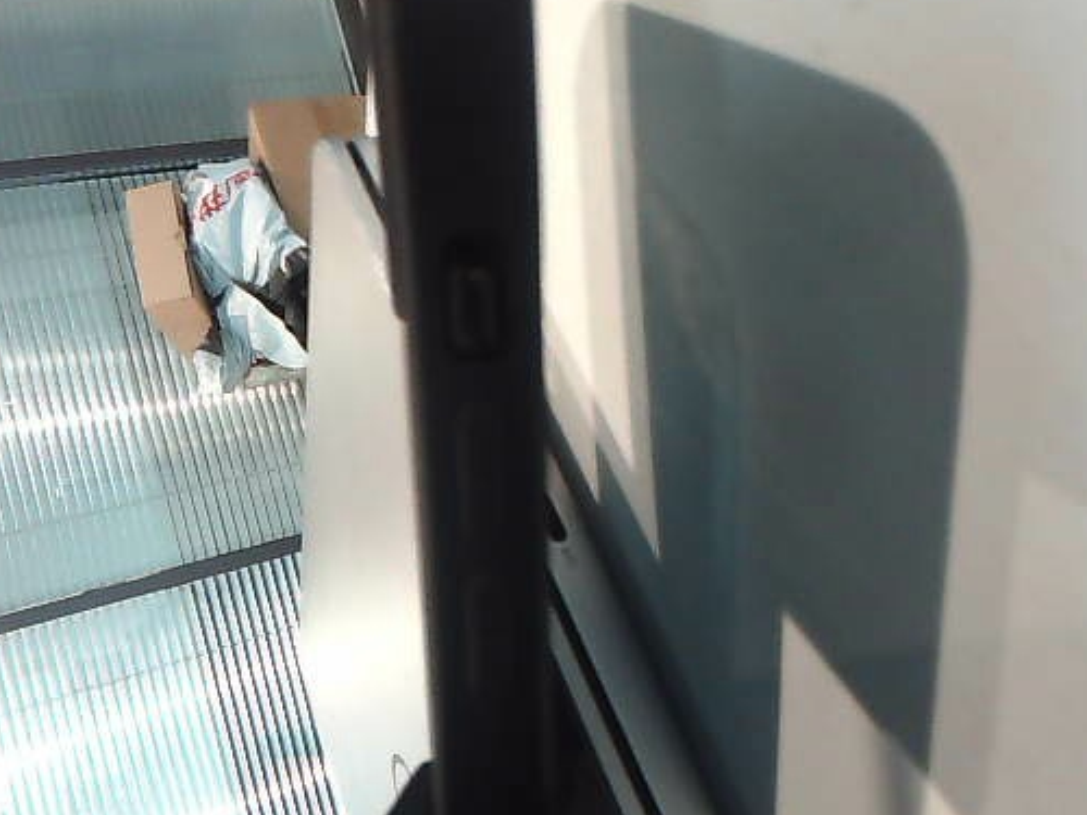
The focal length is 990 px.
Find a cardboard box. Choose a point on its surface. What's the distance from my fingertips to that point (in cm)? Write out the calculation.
Where the fingertips would meet: pixel (515, 800), depth ~ 9.6 cm
Cardboard box: pixel (172, 298), depth ~ 189.6 cm
Forward = object depth - fingertip depth = 189.6 - 9.6 = 180.0 cm
Right of the fingertips ~ -82.3 cm
Down from the fingertips ~ -26.2 cm
Distance = sqrt(forward**2 + right**2 + down**2) = sqrt(180.0**2 + (-82.3)**2 + (-26.2)**2) = 199.6 cm
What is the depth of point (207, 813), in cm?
215.6
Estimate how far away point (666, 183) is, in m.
0.132
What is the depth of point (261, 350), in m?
1.998
